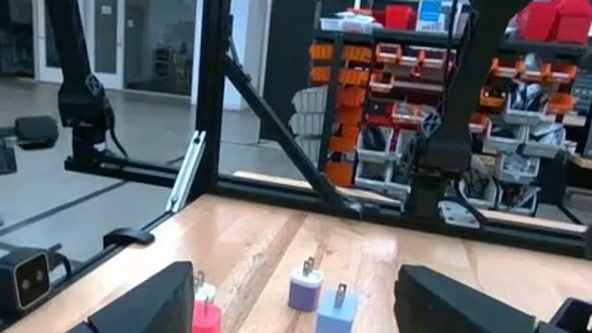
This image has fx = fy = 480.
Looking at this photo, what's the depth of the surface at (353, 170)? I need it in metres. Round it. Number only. 2.48
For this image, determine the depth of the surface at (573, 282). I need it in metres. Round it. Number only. 0.64
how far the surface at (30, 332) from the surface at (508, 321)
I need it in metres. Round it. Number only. 0.41
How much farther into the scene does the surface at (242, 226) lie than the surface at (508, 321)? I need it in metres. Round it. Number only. 0.61
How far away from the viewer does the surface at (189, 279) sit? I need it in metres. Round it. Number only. 0.09
